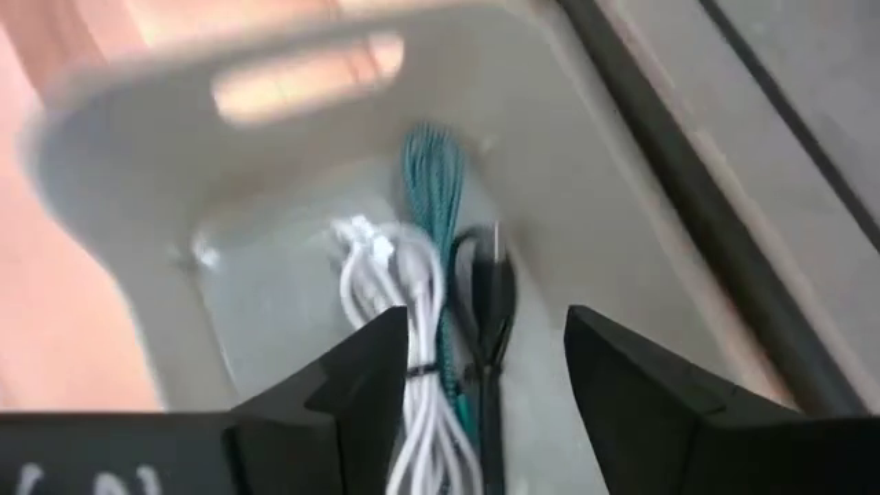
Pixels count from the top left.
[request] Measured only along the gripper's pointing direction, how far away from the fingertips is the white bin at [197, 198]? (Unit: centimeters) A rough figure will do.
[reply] 8 centimeters
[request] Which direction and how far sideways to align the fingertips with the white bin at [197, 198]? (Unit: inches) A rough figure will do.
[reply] Left 4 inches
